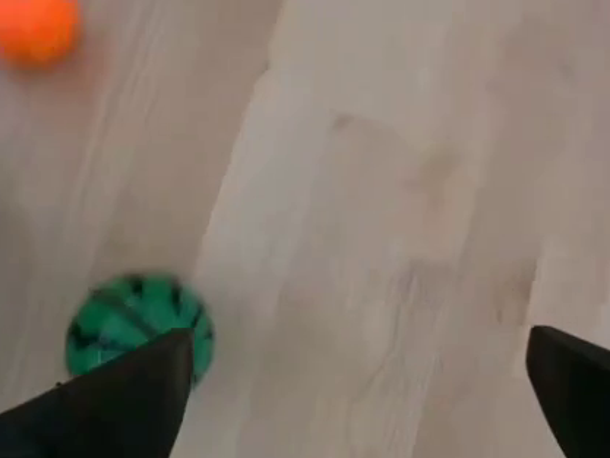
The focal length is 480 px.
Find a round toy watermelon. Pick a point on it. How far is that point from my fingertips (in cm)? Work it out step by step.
Where the fingertips would meet: pixel (360, 346), depth ≈ 10.9 cm
Round toy watermelon: pixel (141, 306), depth ≈ 18.1 cm
Ahead = object depth - fingertip depth = 18.1 - 10.9 = 7.2 cm
Right of the fingertips ≈ -7.7 cm
Down from the fingertips ≈ -0.3 cm
Straight-line distance = √(ahead² + right² + down²) = √(7.2² + (-7.7)² + (-0.3)²) = 10.5 cm
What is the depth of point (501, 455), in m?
0.264
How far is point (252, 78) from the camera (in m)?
0.254
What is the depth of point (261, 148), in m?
0.252
